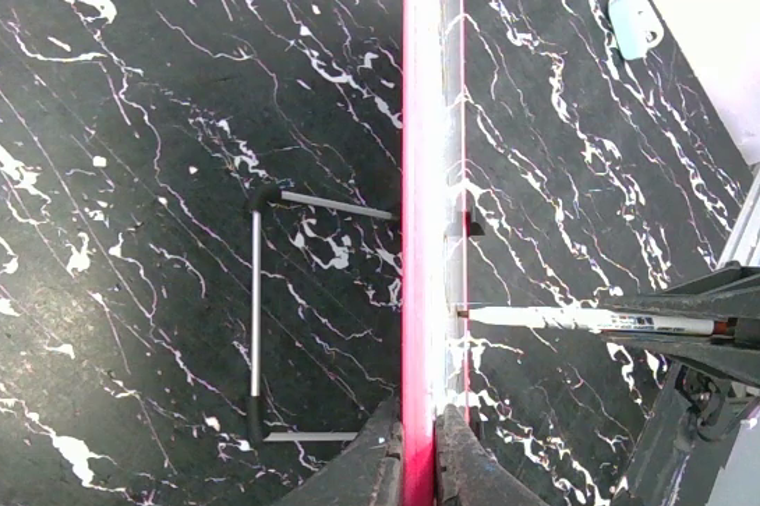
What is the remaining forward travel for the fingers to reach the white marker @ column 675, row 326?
The forward offset of the white marker @ column 675, row 326 from the gripper's fingertips along the gripper's pointing direction is 10.9 centimeters.
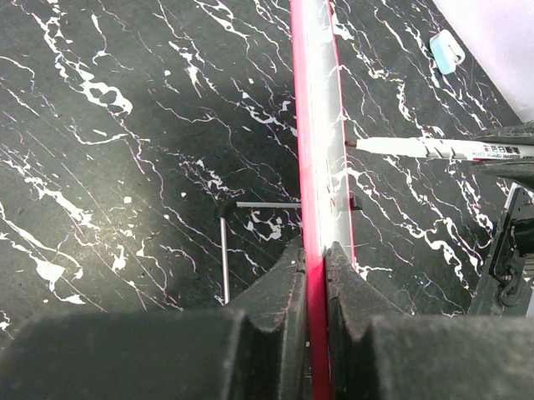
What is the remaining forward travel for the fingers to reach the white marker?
The forward offset of the white marker from the gripper's fingertips along the gripper's pointing direction is 6.1 centimeters.
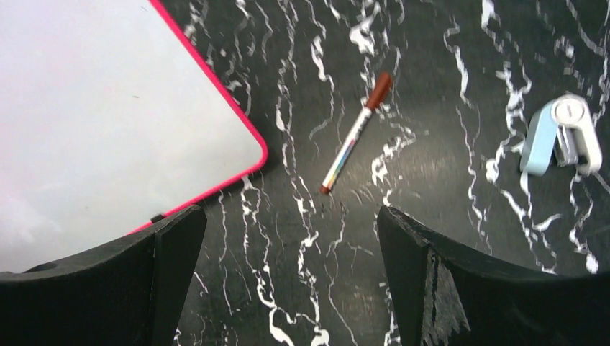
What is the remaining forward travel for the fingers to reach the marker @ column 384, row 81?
The forward offset of the marker from the gripper's fingertips along the gripper's pointing direction is 20.0 centimeters.
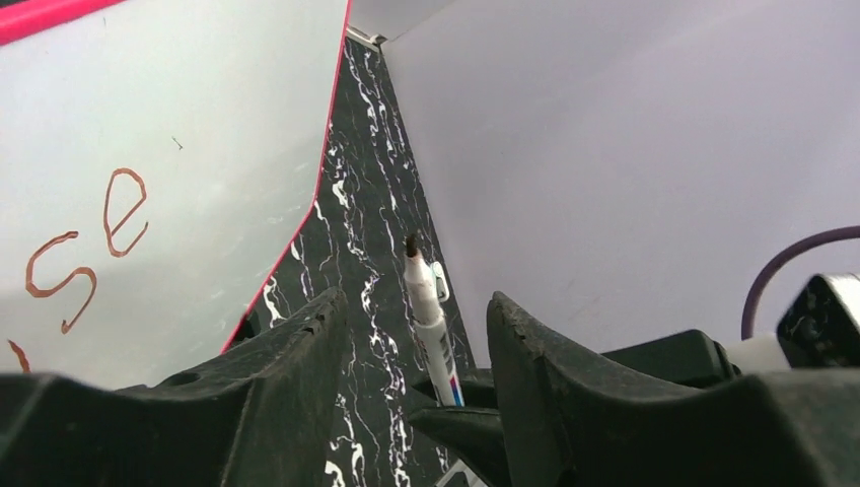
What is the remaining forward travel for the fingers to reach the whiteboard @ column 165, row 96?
The forward offset of the whiteboard from the gripper's fingertips along the gripper's pointing direction is 7.9 centimeters.
